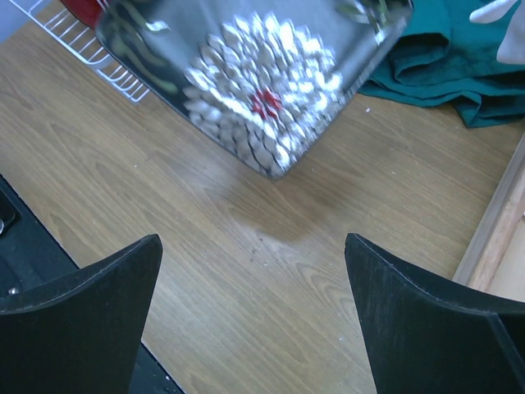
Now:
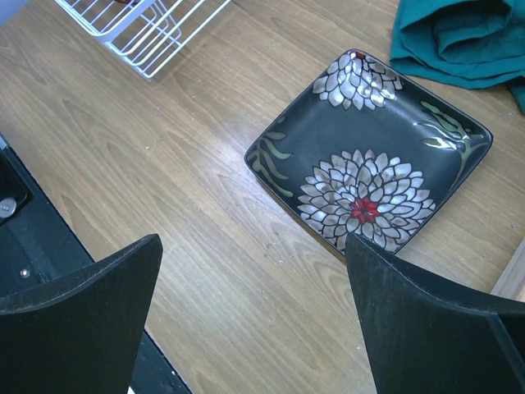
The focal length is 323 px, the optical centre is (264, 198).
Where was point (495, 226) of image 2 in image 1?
[451, 223]
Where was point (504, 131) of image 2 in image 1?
[453, 142]
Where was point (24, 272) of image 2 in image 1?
[12, 291]
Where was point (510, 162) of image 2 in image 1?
[460, 167]
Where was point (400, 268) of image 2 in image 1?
on the gripper
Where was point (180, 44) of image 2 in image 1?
hidden
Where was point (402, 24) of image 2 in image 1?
hidden
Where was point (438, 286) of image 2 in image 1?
on the gripper
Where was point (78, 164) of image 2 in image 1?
[67, 184]
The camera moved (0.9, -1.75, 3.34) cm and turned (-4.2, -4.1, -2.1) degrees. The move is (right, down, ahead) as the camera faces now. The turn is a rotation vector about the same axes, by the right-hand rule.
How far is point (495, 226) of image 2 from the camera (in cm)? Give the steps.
Match in image 1: (451, 223)
Lens distortion: small
Without the rotation = (451, 223) rotated by (4.2, 4.1, 2.1) degrees = (482, 207)
Disparity in y = 207 - 226 = -19 px
Pixels from centre = 207 - 198 = 9 px
Depth = (focal length * move down - pixels from centre * move ahead) / disparity = (323 * (-1.75) - 9 * 3.34) / (-19) = (-565.25 - 30.06) / (-19) = -595.31 / (-19) = 31.3 cm
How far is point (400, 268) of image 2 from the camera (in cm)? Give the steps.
Match in image 1: it moves with the camera, so can't triangulate
Estimated depth ~ 9.8 cm
